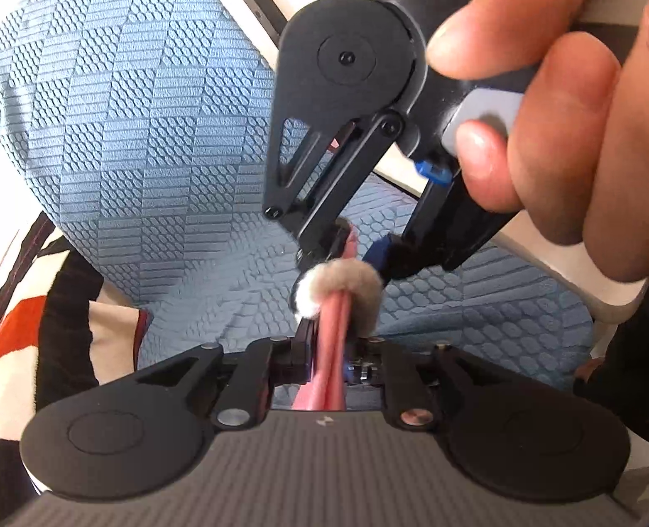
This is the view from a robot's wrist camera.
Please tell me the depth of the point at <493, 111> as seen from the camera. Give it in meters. Roughly 0.063 m from the viewpoint.
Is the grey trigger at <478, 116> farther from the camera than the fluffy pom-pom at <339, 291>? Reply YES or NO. NO
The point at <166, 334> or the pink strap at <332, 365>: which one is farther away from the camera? The point at <166, 334> is the farther one.
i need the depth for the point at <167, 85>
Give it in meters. I'd say 0.293 m.
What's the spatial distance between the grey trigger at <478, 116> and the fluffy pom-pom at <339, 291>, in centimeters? About 7.6 cm.
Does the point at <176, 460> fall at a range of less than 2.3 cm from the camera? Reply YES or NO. NO
